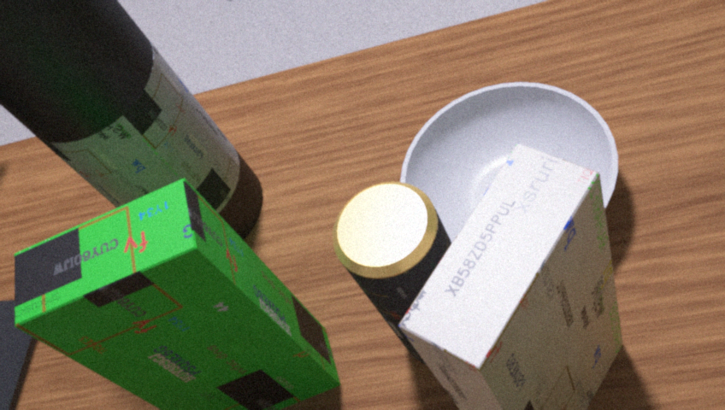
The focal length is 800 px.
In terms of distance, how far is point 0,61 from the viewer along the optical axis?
397mm

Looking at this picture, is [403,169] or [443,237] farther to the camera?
[403,169]

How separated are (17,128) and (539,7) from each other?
1.387 meters

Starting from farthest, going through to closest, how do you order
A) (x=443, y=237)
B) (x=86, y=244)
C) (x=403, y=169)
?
1. (x=403, y=169)
2. (x=443, y=237)
3. (x=86, y=244)

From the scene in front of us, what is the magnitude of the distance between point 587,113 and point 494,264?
0.754 feet

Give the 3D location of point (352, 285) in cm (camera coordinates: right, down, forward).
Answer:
(-0.7, 5.3, 52.9)

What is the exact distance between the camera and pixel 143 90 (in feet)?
1.498

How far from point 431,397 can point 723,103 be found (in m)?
0.264

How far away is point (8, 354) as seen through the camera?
58.0 cm

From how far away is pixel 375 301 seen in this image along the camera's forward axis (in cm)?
40.6

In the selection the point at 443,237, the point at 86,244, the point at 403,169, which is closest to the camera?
the point at 86,244

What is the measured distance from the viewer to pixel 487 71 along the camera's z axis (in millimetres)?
585

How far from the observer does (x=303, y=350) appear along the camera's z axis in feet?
1.460

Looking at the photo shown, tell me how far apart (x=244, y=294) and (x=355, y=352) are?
0.140 metres

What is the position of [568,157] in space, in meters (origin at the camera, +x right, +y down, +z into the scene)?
(0.133, -0.031, 0.517)

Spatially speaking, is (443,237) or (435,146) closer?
(443,237)

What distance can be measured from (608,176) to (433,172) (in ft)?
0.374

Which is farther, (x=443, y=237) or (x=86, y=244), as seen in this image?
(x=443, y=237)

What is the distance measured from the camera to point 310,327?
1.578 ft

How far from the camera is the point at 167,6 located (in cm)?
173.7

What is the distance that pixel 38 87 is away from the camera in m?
0.415

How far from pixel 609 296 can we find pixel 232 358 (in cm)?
19.8

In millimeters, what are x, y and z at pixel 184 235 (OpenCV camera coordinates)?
(-78, 13, 350)
